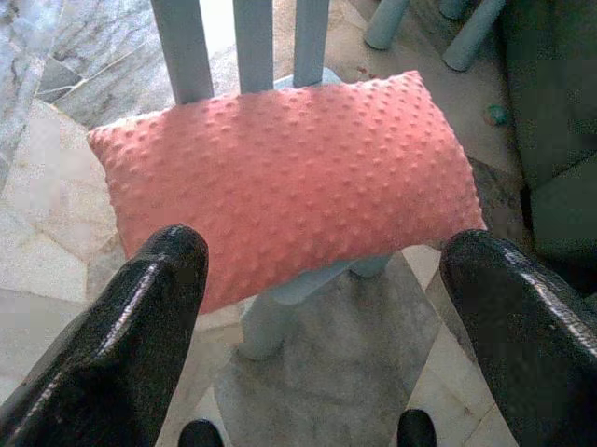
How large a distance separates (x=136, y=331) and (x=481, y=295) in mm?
71

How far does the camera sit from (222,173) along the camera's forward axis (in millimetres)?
367

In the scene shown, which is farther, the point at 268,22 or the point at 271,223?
the point at 268,22

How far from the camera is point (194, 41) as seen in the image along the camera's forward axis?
0.397m

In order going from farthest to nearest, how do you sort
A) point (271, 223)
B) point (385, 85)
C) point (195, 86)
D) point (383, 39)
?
point (383, 39), point (385, 85), point (195, 86), point (271, 223)

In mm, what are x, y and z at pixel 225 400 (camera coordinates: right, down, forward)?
(-129, 296, 632)

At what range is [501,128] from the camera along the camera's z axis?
1.036 meters

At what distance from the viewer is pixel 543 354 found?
6.6 centimetres

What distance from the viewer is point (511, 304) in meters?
0.074

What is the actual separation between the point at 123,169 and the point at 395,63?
0.907 metres

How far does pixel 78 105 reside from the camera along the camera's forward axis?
2.649 feet

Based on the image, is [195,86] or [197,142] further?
[195,86]

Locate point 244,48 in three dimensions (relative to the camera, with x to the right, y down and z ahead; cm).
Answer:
(-7.0, -21.5, 45.8)

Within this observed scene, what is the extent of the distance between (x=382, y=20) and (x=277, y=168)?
0.820m

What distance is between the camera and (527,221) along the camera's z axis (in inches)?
35.77

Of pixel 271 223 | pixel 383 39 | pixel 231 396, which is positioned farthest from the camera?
pixel 383 39

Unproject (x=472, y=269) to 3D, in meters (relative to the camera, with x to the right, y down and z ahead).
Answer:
(0.040, 0.010, 0.088)

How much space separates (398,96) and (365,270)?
1.232ft

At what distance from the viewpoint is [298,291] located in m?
0.426

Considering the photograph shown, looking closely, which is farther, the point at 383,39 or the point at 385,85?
the point at 383,39

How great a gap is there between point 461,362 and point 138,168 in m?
0.686

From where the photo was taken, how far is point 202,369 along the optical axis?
645 mm

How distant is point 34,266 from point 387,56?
3.244 feet
